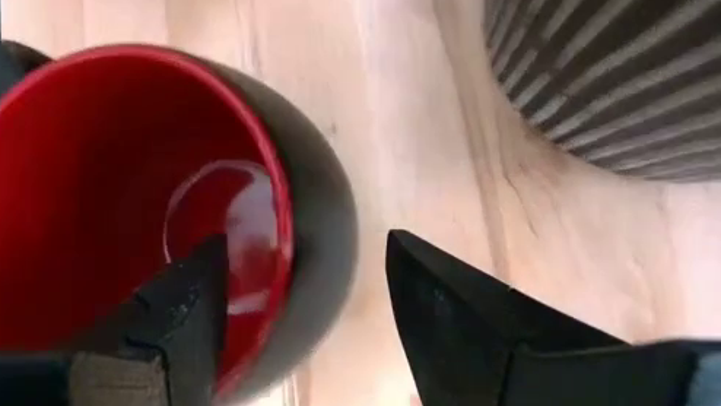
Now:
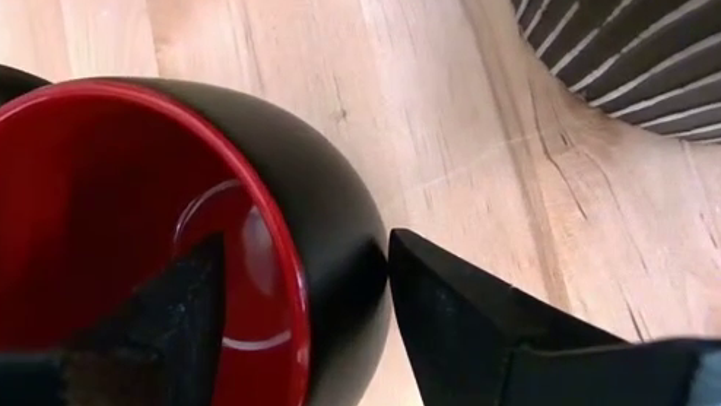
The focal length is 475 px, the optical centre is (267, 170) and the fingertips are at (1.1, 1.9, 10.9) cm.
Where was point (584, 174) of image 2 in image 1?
[536, 196]
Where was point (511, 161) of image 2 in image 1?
[475, 179]
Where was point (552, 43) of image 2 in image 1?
[517, 82]
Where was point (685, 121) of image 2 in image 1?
[623, 159]
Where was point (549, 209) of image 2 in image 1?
[505, 224]
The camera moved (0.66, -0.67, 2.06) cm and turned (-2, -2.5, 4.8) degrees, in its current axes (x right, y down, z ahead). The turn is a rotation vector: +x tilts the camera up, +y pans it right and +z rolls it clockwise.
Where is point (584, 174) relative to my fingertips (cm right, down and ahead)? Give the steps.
Match in image 1: (536, 196)
Lens distortion: small
Without the rotation = (536, 196) rotated by (2, 2.5, -4.8) degrees = (565, 156)
Shift in x = 565 - 584 = -19 px
Pixels from centre = 565 - 267 = 298 px
Depth = (focal length · move right - pixels from centre · move ahead) / shift = (475 · 0.66 - 298 · 2.06) / (-19) = (313.5 - 613.88) / (-19) = -300.38 / (-19) = 15.8 cm
Right of the camera ≈ 10.7 cm
Down from the camera ≈ 0.1 cm
Offset = (right, down, depth) - fingertips = (10.7, 0.1, 15.8) - (1.1, 1.9, 10.9) = (9.6, -1.8, 4.9) cm
Between the fingers? no
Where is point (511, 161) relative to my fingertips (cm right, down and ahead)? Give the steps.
Match in image 1: (475, 179)
Lens distortion: small
Without the rotation = (475, 179) rotated by (2, 2.5, -4.8) degrees = (500, 144)
Shift in y = 144 - 161 = -17 px
Pixels from centre = 144 - 170 = -26 px
Depth = (focal length · move down - pixels from centre · move ahead) / shift = (475 · (-0.67) - (-26) · 2.06) / (-17) = (-318.25 - (-53.56)) / (-17) = -264.69 / (-17) = 15.6 cm
Right of the camera = (x - centre x) · depth / focal length = (511 - 267) · 15.6 / 475 = 8.0 cm
Down from the camera = (y - centre y) · depth / focal length = (161 - 170) · 15.6 / 475 = -0.3 cm
Offset = (right, down, depth) - fingertips = (8.0, -0.3, 15.6) - (1.1, 1.9, 10.9) = (6.9, -2.2, 4.7) cm
Between the fingers? no
